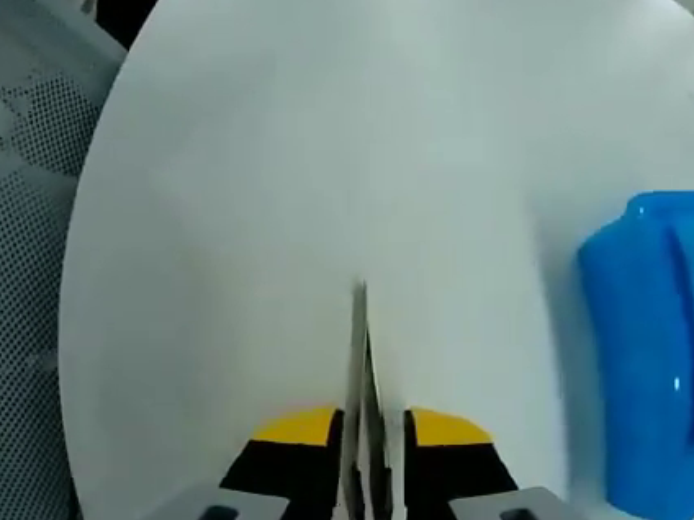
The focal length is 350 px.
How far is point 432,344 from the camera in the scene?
0.134m

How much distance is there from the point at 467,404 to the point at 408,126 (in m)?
0.132

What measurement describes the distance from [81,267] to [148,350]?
0.058 m

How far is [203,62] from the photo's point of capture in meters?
0.168

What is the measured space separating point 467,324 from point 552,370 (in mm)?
49

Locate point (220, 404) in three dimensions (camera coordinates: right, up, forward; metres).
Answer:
(-0.051, -0.058, 0.124)

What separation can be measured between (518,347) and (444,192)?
0.256 feet

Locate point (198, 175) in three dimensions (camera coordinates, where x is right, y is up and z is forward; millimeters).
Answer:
(-70, 39, 149)

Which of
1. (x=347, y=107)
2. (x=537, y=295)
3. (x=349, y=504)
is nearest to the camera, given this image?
(x=349, y=504)

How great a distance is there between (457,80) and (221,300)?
16.8cm

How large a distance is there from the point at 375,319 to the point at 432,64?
147mm

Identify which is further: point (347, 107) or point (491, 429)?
point (347, 107)

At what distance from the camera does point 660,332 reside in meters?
0.092

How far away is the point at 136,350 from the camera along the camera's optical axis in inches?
5.01

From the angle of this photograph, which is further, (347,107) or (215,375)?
(347,107)

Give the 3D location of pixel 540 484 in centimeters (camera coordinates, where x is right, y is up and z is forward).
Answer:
(8.8, -10.7, 11.8)

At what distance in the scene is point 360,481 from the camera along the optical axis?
0.116 meters

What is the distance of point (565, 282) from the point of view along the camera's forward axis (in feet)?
0.470

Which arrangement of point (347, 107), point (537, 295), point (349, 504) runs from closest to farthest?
point (349, 504) → point (537, 295) → point (347, 107)

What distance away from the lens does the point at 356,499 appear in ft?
0.373

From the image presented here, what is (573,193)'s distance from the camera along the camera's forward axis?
0.156 m

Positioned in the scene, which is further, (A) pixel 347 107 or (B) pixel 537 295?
(A) pixel 347 107

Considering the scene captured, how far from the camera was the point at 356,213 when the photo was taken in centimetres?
14.7
